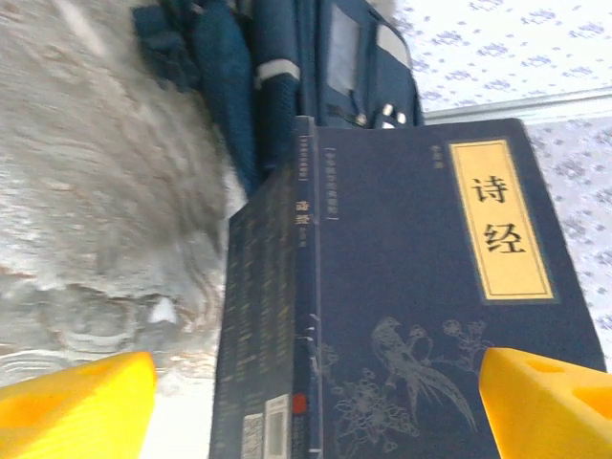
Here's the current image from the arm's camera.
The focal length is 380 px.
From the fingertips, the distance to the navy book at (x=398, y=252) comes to 98 millimeters.
